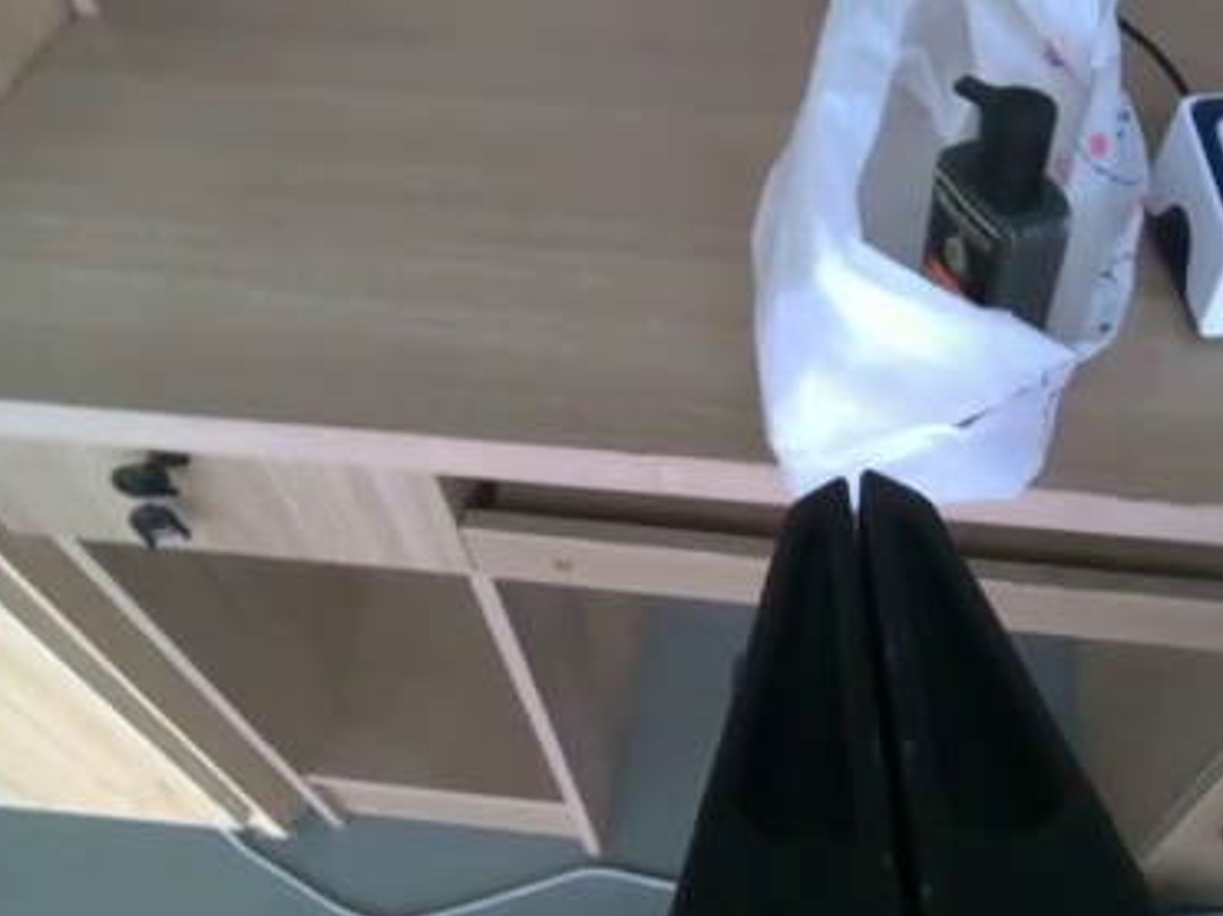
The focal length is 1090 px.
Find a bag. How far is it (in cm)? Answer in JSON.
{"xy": [913, 378], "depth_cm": 42.3}
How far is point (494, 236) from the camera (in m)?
0.58
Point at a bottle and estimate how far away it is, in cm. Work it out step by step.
Pixel: (999, 209)
Edges: (933, 187), (1069, 215)
Size in pixels = sqrt((1069 - 933)**2 + (215 - 187)**2) = 139 px
Real size ~ 6.0 cm
Depth = focal length * real size / size in pixels = 1090 * 6.0 / 139 = 47.1 cm
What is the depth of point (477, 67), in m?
0.67
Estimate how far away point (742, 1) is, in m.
0.72
